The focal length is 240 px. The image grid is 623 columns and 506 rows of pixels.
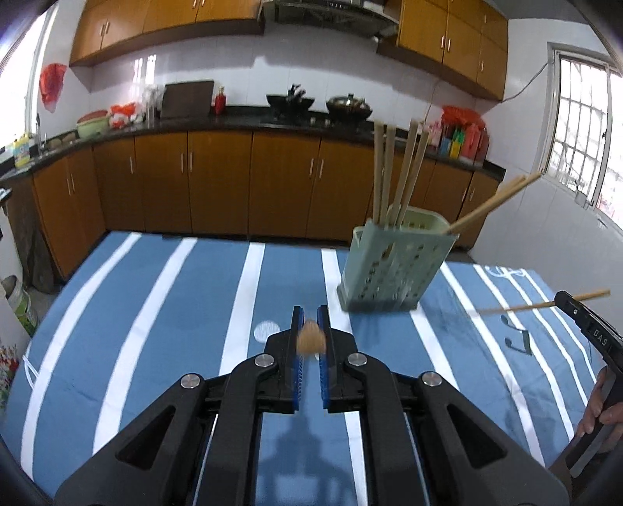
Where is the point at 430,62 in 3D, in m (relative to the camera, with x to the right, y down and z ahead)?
(0.887, -1.408, 1.194)

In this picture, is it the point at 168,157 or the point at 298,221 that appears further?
the point at 298,221

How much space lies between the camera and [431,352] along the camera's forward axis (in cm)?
28.4

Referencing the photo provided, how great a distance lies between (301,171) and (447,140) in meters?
1.361

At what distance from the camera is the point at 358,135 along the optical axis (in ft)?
4.142

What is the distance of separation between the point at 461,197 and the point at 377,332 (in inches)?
67.46

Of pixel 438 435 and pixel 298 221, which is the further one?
pixel 298 221

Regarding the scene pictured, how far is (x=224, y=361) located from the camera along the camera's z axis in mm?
238

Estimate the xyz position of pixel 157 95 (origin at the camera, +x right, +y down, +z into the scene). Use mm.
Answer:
(-1173, -1198, 1255)

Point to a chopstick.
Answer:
(310, 339)

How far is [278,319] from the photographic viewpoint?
0.304m

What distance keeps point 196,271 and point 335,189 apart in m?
1.205

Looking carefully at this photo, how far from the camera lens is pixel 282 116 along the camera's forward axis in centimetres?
136.7

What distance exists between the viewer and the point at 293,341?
3.37 inches

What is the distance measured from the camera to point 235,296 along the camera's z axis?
0.324 metres

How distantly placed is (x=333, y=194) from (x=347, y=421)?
136.0cm

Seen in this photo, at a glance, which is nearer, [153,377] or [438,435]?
[438,435]

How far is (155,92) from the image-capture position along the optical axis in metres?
1.230
